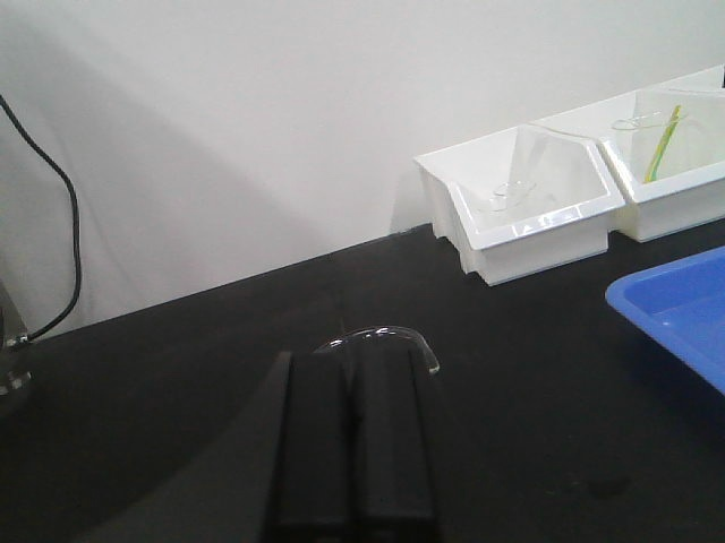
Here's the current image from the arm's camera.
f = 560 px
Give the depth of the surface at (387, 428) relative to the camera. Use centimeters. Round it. around 9 cm
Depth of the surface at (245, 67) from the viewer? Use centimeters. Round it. around 75 cm
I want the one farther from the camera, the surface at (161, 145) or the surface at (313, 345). the surface at (161, 145)
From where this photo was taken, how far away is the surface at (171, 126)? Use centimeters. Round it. around 76 cm
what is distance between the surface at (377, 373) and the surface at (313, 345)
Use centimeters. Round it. around 49 cm
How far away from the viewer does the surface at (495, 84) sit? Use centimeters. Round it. around 78 cm
